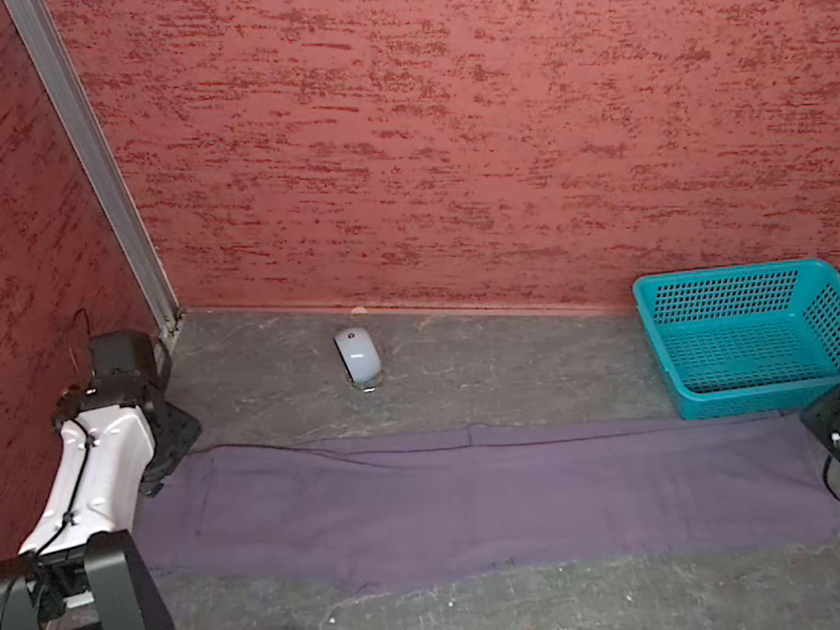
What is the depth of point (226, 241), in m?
1.156
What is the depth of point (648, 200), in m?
1.084
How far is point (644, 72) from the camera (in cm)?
92.3
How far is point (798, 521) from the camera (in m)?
0.967
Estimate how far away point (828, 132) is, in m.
1.003
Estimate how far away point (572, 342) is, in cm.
121.0
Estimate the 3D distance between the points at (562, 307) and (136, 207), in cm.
73.6
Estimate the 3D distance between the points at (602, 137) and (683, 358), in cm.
40.1
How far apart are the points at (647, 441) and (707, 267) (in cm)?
33.4
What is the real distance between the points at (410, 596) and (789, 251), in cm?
84.2
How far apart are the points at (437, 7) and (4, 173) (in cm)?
56.2
